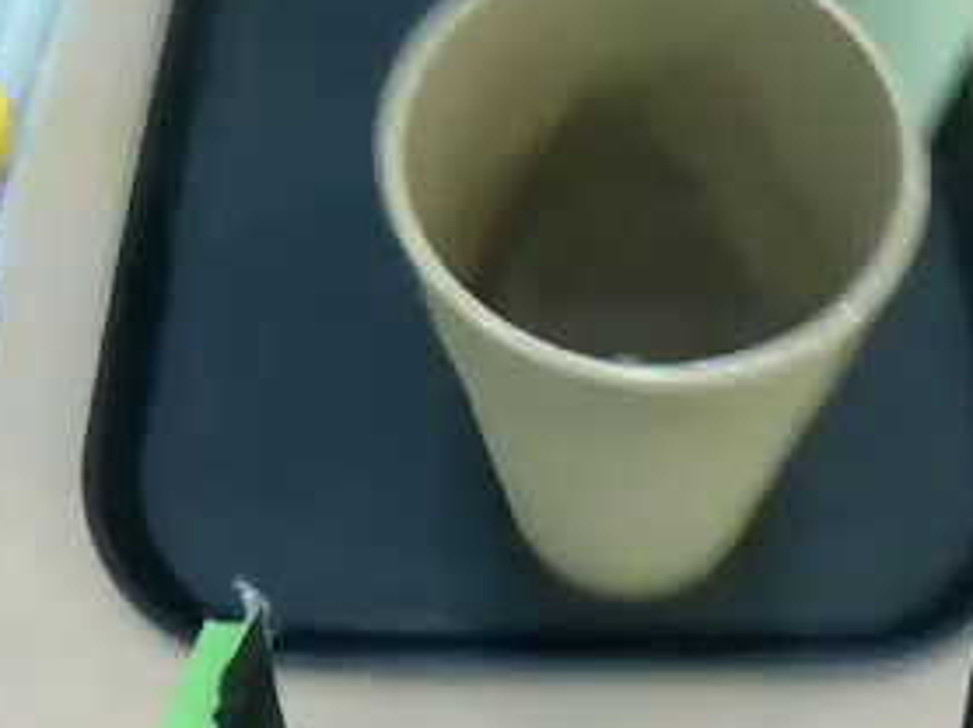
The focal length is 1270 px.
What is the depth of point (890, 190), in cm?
20.7
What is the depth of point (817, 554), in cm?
33.0
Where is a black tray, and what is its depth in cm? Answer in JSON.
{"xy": [281, 421], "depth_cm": 34.6}
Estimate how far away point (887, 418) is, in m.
0.35
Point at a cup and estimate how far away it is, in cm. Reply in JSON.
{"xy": [652, 169], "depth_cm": 27.6}
